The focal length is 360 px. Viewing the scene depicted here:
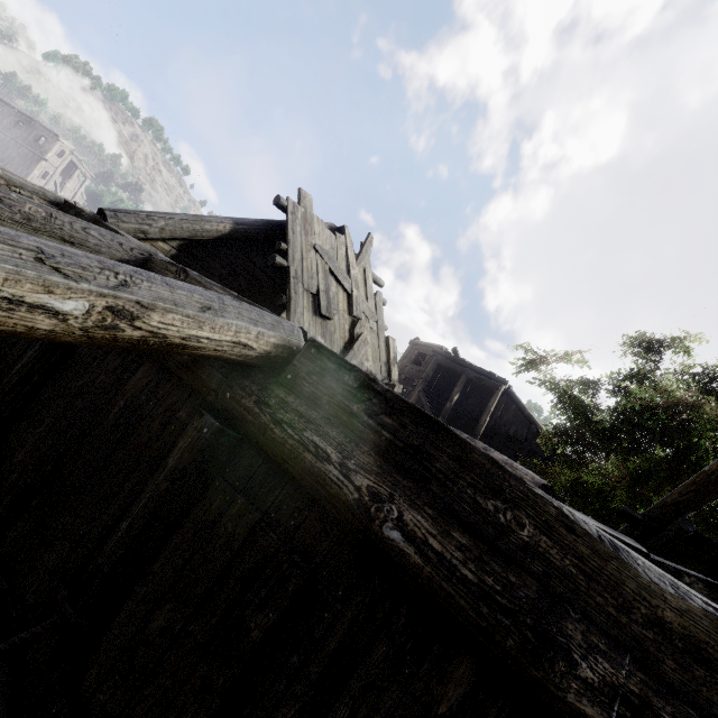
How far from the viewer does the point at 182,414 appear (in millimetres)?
2807

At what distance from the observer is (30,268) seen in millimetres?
1324

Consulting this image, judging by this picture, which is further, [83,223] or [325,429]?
[83,223]

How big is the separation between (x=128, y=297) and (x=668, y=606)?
276 cm

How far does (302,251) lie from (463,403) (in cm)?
2017

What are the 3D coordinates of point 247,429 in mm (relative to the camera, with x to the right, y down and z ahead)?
(-775, 487, 2492)

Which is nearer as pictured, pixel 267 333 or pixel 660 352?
pixel 267 333

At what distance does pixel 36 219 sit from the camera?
298cm

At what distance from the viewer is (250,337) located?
233 centimetres

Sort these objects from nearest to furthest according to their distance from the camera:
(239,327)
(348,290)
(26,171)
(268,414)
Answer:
(239,327), (268,414), (348,290), (26,171)

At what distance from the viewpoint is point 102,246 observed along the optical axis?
3.42 meters

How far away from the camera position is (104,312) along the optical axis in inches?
61.5

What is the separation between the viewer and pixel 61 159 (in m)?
38.2

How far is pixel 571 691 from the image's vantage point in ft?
4.99

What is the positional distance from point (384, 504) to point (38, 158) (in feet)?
169

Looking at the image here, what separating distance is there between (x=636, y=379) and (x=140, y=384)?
51.8 feet

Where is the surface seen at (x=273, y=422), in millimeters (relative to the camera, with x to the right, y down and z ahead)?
(-568, 420, 2377)

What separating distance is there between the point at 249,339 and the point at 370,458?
42.5 inches

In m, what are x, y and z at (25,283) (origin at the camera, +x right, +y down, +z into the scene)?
(-1.22, -0.28, 1.31)

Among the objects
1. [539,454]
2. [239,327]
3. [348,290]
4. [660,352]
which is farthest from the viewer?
[539,454]

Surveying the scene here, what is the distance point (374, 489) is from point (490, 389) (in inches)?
955

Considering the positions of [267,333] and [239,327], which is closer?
[239,327]

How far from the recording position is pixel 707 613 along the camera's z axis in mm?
1527
